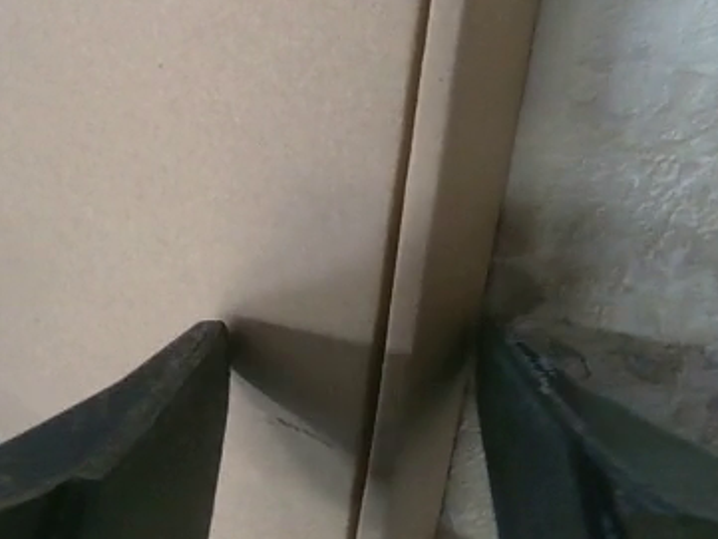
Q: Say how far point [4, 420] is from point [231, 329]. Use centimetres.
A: My estimate is 11.2 cm.
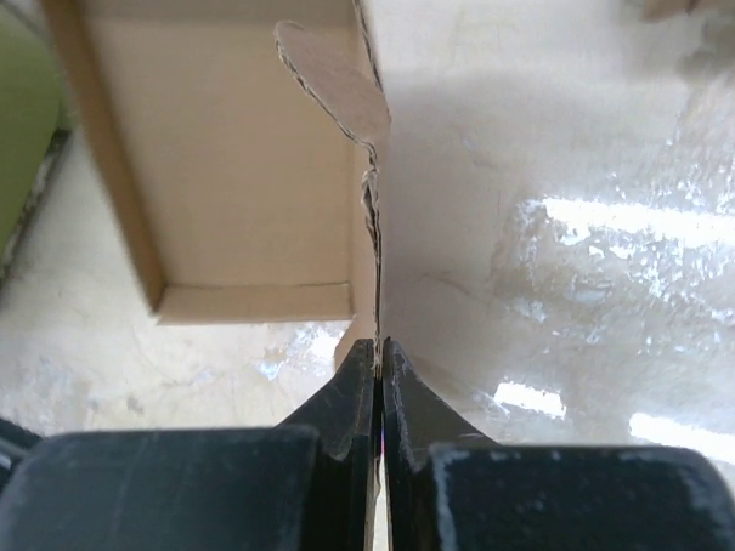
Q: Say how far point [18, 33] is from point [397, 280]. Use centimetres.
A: My estimate is 39.2 cm.
